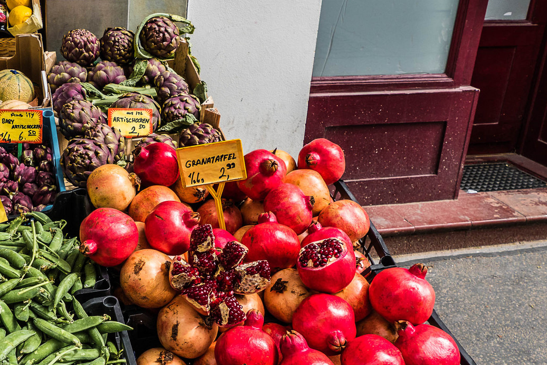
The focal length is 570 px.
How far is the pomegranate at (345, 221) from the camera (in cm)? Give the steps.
Endpoints: (321, 210), (367, 232)
Real span: about 19.6 cm
Apparent span = sqrt((367 - 321)^2 + (232 - 210)^2) = 51 px
Depth = focal length * real span / apparent span = 570 * 19.6 / 51 = 219.1 cm
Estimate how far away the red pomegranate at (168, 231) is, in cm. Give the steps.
Endpoints: (171, 200), (171, 255)
Real span: about 18.3 cm
Apparent span = 255 - 200 = 55 px
Depth = focal length * real span / apparent span = 570 * 18.3 / 55 = 189.7 cm
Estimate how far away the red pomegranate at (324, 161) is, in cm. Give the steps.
Endpoints: (302, 148), (344, 172)
Real span: about 20.6 cm
Apparent span = sqrt((344 - 302)^2 + (172 - 148)^2) = 48 px
Depth = focal length * real span / apparent span = 570 * 20.6 / 48 = 244.6 cm
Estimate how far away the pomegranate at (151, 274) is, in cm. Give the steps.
Endpoints: (148, 248), (148, 308)
Real span: about 19.1 cm
Apparent span = 308 - 248 = 60 px
Depth = focal length * real span / apparent span = 570 * 19.1 / 60 = 181.4 cm
